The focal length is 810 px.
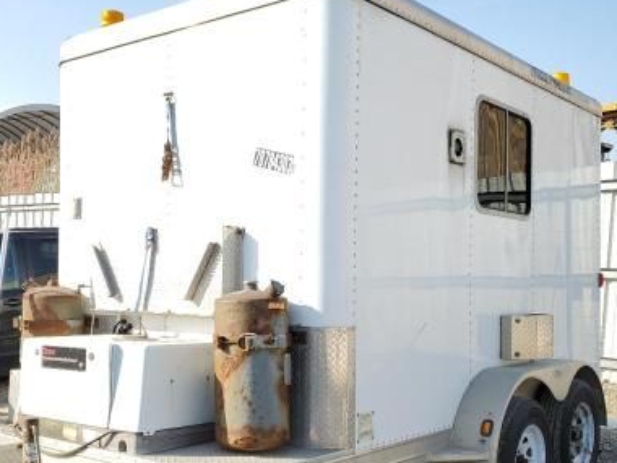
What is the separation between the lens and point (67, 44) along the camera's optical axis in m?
4.78

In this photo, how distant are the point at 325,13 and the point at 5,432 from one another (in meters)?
2.58

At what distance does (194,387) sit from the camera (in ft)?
11.9

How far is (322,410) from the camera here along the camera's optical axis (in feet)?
11.8

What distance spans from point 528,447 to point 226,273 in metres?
2.31

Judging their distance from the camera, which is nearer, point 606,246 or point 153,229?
point 153,229

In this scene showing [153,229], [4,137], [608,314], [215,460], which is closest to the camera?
[215,460]

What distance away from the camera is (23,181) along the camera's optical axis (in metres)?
23.0

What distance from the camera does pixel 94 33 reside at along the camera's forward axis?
463cm

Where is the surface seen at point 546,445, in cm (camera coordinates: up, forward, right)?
(-136, 509, 150)

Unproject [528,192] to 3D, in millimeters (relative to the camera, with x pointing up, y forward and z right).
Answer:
(243, 5269, 1400)

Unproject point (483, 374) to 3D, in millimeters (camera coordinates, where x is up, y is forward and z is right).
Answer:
(-832, 4698, 1012)

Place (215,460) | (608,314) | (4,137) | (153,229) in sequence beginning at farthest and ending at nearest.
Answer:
(4,137) → (608,314) → (153,229) → (215,460)

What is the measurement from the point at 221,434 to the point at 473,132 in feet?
7.46

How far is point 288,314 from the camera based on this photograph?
3636mm

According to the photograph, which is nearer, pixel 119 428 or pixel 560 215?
pixel 119 428

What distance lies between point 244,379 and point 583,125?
3.80 m

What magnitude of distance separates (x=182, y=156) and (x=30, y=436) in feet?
5.60

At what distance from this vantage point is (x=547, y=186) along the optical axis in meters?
5.53

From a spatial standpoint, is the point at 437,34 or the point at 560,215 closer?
the point at 437,34

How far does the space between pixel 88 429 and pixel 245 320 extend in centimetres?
92

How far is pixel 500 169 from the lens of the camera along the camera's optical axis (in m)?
4.98

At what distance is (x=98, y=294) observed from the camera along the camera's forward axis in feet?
15.0
